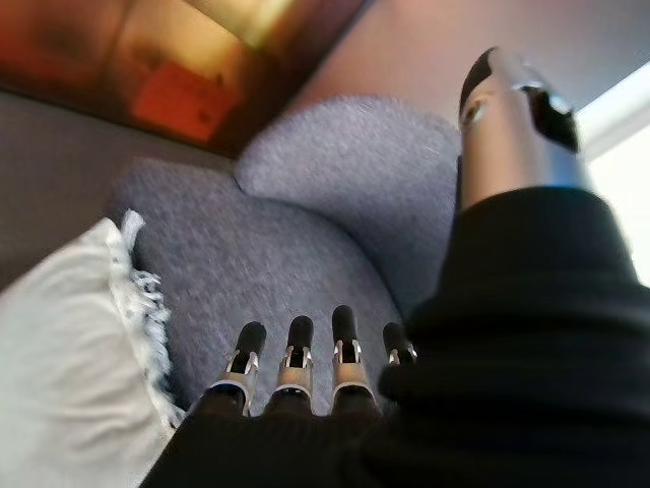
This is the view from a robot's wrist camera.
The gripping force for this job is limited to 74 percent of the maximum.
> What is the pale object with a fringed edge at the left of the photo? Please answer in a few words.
A fringed cushion
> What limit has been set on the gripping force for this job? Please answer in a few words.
74 percent of the maximum
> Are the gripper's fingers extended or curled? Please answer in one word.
Extended
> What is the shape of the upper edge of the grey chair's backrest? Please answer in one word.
Curved
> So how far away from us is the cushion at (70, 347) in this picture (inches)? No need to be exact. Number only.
13
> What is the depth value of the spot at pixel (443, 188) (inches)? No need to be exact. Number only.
30
